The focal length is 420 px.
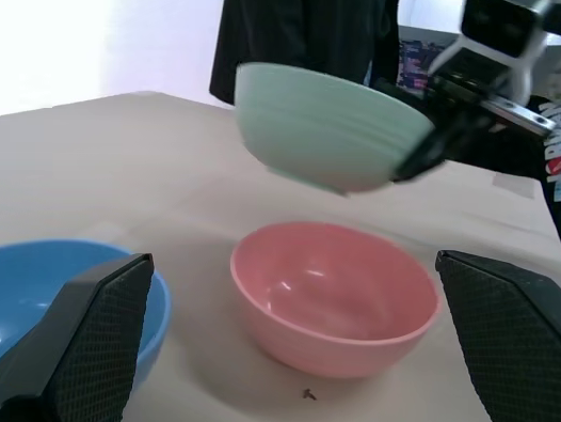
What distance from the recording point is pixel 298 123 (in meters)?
0.24

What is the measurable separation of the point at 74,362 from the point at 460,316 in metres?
0.08

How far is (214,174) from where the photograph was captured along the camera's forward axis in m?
0.54

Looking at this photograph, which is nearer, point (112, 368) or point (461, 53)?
point (112, 368)

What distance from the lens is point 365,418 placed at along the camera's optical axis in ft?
0.77

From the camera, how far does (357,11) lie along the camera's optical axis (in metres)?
0.87

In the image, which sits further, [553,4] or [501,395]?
[553,4]

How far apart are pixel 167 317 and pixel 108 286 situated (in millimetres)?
140

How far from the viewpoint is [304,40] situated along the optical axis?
87.3cm

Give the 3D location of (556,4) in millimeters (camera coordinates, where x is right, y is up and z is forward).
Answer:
(156, 117, 249)

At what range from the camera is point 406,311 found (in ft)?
0.89

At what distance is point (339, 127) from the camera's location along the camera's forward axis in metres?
0.24

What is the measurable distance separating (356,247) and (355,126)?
0.349ft

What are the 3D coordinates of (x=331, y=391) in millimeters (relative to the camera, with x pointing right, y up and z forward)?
(30, -108, 247)

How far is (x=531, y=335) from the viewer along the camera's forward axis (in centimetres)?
7.0

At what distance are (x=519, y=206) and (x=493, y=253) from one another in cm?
17.9

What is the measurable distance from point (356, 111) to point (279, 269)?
0.436ft

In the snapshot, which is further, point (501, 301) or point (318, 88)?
point (318, 88)

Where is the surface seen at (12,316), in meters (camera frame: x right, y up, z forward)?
(-0.161, -0.063, 0.239)

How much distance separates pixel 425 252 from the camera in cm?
42.1

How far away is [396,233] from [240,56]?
60.2 centimetres

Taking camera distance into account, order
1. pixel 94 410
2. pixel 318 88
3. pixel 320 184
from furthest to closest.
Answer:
pixel 320 184, pixel 318 88, pixel 94 410

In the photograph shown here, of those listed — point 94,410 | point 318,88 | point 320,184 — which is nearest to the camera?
point 94,410
